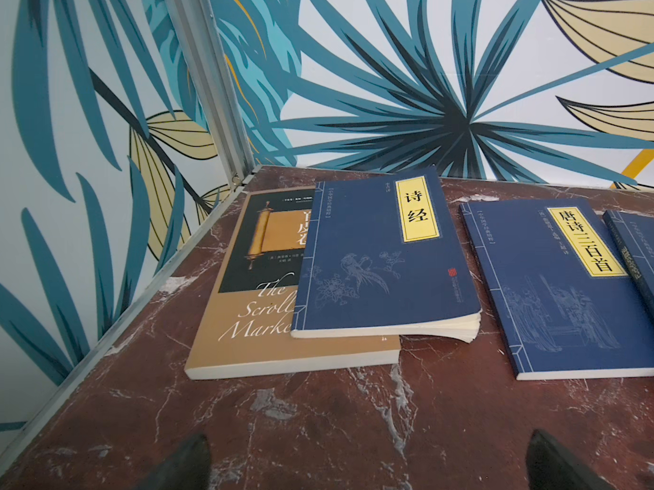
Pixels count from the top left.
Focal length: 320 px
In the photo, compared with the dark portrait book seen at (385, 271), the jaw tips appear lower.
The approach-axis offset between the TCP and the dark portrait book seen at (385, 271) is 0.159 metres.
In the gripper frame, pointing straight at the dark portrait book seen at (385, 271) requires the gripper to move down.
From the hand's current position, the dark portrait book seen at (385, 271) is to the right.
